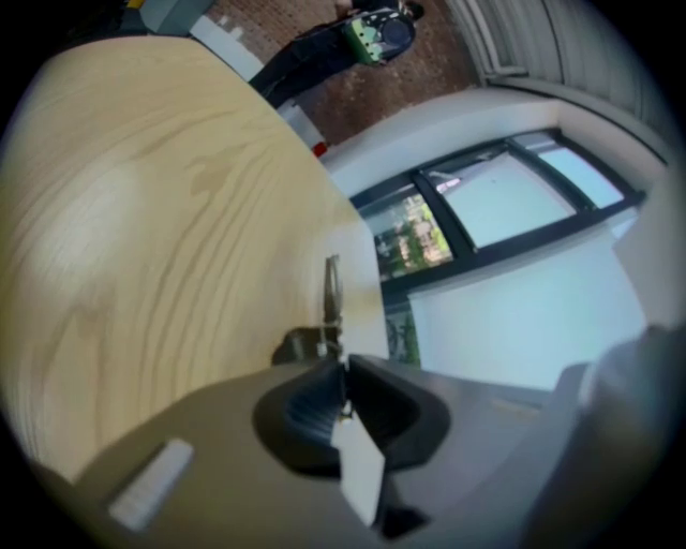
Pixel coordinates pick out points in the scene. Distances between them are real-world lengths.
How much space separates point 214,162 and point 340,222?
22.4 centimetres

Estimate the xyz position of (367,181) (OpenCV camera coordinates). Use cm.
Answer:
(19.1, -75.1, 121.8)

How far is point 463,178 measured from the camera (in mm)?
1020

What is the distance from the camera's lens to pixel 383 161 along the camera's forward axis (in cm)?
107.1

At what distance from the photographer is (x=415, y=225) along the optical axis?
111.8 centimetres

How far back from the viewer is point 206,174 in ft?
0.319

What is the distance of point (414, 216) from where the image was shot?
1165 mm

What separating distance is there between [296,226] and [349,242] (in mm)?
144

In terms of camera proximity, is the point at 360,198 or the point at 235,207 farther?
the point at 360,198

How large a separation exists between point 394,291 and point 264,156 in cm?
67.0

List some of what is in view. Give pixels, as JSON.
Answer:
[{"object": "tabletop", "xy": [151, 213]}]

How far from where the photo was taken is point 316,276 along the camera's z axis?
0.623 feet

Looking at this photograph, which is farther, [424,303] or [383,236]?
[383,236]

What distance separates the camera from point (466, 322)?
0.570m

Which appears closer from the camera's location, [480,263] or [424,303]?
[480,263]

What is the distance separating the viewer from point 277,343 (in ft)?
0.388

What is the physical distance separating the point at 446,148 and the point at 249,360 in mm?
1560

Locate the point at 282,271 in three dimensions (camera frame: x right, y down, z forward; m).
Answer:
(-0.058, -0.001, 0.146)
